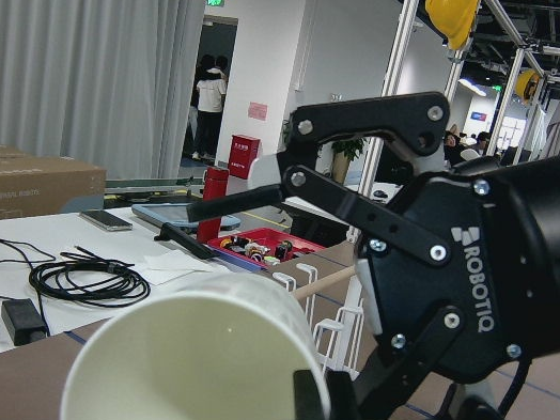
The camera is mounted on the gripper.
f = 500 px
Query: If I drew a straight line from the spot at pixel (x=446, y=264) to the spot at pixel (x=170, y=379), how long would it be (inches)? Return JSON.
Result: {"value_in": 4.6}
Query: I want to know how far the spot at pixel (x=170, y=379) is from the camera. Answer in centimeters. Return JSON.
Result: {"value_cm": 20.0}
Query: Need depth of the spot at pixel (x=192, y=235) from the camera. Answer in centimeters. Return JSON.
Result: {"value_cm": 146.7}
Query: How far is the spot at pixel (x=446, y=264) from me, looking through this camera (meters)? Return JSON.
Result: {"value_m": 0.180}
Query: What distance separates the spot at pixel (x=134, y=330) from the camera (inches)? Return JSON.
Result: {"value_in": 7.1}
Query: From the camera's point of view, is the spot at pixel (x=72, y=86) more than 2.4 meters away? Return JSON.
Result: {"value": true}
